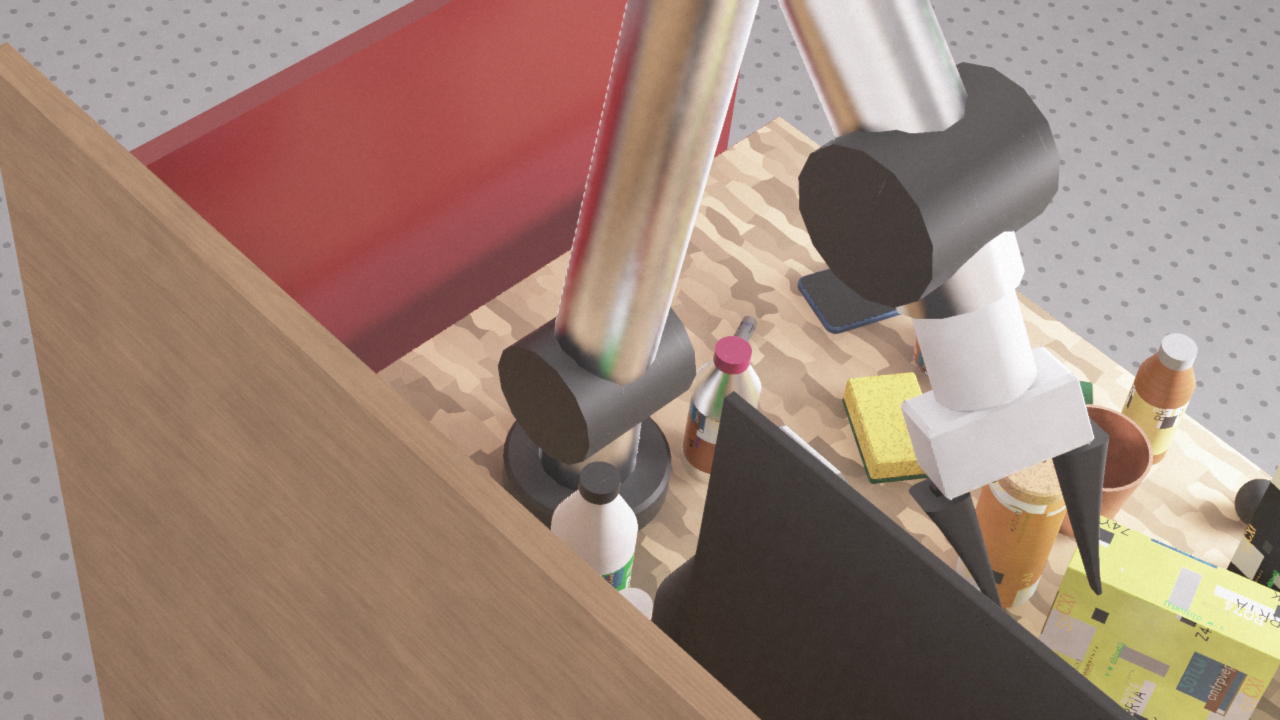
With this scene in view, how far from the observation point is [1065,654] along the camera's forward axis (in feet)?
5.253

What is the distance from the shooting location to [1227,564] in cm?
180.8

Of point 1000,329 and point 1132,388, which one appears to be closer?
point 1000,329

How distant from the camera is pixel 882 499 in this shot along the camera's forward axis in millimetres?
1821

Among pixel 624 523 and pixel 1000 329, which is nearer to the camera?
pixel 1000 329

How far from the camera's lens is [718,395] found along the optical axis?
1.736 metres

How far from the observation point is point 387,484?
1.197 meters

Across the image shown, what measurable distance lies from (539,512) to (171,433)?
1.346 feet

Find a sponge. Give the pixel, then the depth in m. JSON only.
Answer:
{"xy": [883, 425], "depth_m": 1.834}

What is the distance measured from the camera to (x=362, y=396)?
1.172 meters

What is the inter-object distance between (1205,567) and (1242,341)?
1.686 metres

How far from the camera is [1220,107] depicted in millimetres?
3488

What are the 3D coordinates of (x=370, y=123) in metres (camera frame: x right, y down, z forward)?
(-0.219, -0.192, 1.754)

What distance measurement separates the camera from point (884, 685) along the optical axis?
124.5 centimetres

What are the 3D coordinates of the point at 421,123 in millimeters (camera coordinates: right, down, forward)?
(-183, -198, 1806)

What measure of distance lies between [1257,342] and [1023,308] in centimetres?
129.5

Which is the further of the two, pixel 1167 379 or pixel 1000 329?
pixel 1167 379

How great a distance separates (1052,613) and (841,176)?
47.5cm
